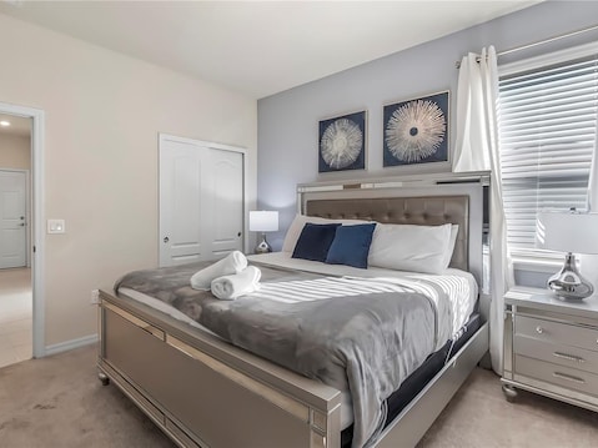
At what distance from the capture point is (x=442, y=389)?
1901 mm

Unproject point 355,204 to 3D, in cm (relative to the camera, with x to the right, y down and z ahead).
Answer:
(55, -20, 347)

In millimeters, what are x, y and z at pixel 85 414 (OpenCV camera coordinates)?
(-1264, 1129, 2033)

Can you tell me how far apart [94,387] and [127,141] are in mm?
2213

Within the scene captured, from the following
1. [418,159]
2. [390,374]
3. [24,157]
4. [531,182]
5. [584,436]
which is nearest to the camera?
[390,374]

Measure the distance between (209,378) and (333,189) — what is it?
254 cm

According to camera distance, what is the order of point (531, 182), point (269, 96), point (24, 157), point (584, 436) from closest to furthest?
point (584, 436)
point (531, 182)
point (269, 96)
point (24, 157)

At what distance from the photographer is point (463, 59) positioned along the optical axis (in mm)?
2819

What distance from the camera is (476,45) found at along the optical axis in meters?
2.85

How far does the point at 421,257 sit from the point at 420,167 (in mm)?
995

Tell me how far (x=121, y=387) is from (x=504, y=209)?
2.99 meters

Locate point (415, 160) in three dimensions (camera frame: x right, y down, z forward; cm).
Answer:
(106, -58, 322)

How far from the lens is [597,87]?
238 centimetres

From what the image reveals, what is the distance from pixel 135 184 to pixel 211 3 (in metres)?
1.84

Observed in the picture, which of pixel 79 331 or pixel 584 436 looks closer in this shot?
pixel 584 436

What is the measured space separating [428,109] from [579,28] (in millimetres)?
1084

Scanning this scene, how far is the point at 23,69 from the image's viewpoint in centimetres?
277

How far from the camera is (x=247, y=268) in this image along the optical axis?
1925 mm

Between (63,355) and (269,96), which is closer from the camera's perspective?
(63,355)

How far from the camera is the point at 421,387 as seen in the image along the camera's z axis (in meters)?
1.74

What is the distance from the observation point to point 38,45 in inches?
111

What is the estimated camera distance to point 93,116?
315cm

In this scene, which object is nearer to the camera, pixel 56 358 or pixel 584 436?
pixel 584 436
